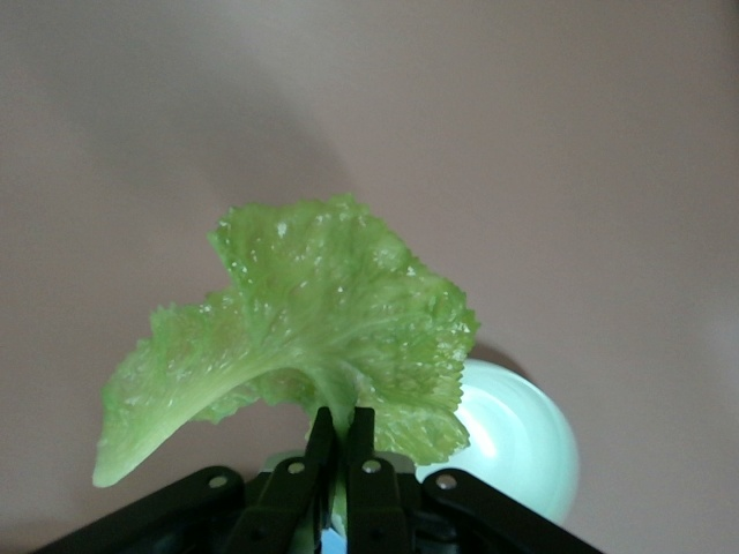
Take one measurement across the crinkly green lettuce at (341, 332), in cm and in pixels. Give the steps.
True size ≈ 12.0 cm
Edges: (136, 346), (476, 323)
Apparent size = √((476 − 136)² + (346 − 323)²) = 341 px
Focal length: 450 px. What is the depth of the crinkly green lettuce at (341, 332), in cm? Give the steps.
Distance = focal length × true size / apparent size = 450 × 12.0 / 341 = 15.8 cm
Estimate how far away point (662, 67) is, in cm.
33.2
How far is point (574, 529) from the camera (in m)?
0.41
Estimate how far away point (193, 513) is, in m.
0.10
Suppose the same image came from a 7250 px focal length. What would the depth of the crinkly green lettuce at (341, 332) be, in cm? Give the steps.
Distance = focal length × true size / apparent size = 7250 × 12.0 / 341 = 255.1 cm
